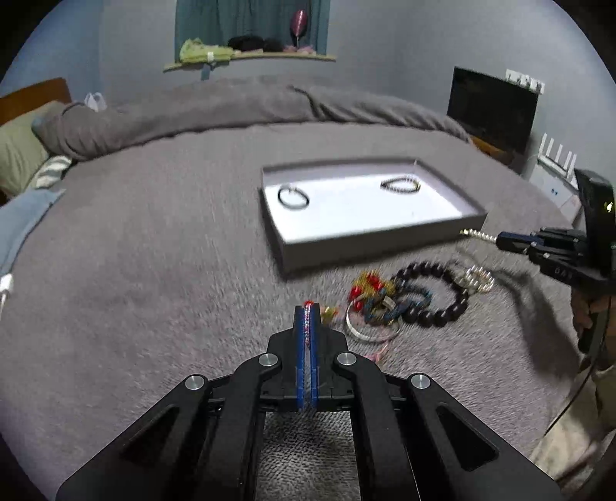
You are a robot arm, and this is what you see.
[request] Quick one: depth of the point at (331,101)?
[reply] 26.9 inches
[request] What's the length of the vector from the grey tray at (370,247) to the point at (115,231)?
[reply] 13.9 inches
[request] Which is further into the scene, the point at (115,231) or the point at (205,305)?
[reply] The point at (115,231)
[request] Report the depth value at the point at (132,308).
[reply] 7.3 inches
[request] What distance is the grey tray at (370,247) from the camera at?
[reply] 9.2 inches
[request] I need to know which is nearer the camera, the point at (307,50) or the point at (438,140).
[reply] The point at (438,140)
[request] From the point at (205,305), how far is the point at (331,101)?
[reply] 30.2 inches
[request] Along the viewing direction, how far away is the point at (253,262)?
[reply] 9.4 inches
